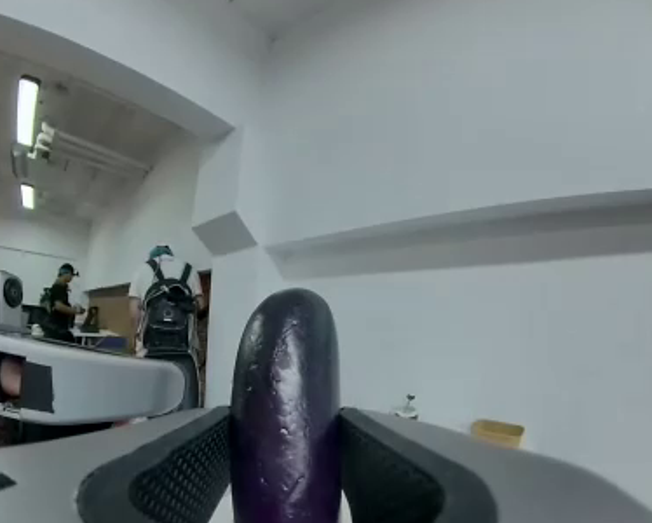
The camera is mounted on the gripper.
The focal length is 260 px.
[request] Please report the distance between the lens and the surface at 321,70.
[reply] 139.2 cm
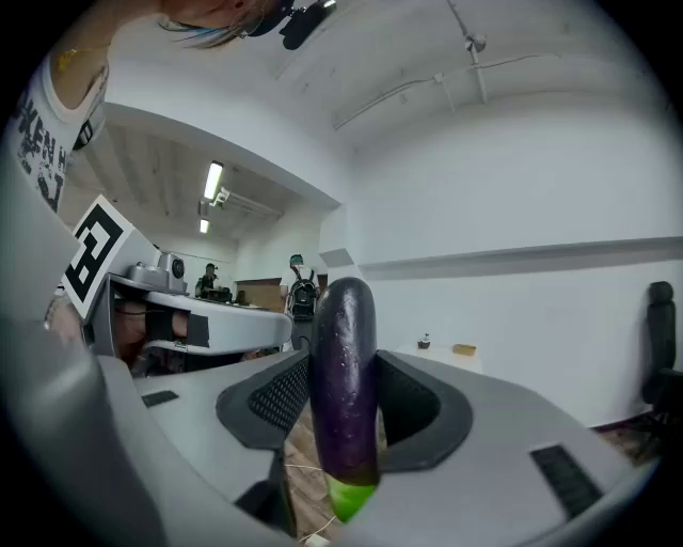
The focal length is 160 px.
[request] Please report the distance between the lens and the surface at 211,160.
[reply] 180.6 cm
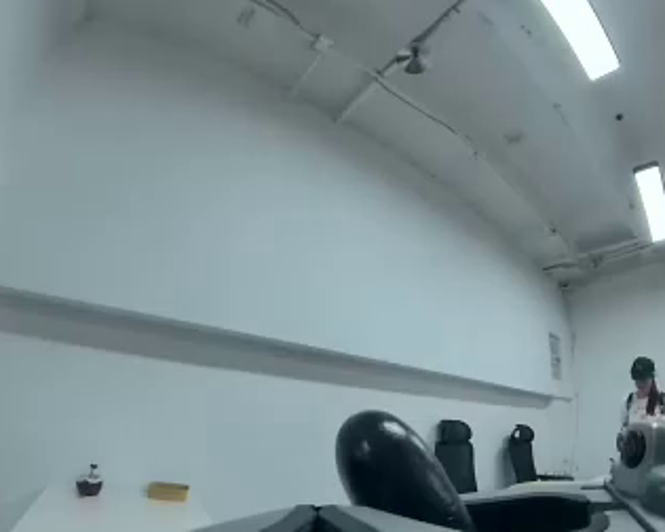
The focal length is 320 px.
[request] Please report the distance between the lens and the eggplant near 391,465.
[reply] 11.0 cm
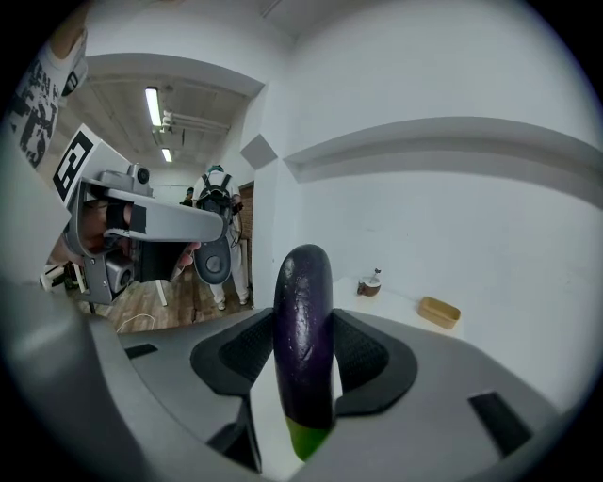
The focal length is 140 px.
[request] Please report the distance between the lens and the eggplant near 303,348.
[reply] 8.3 cm
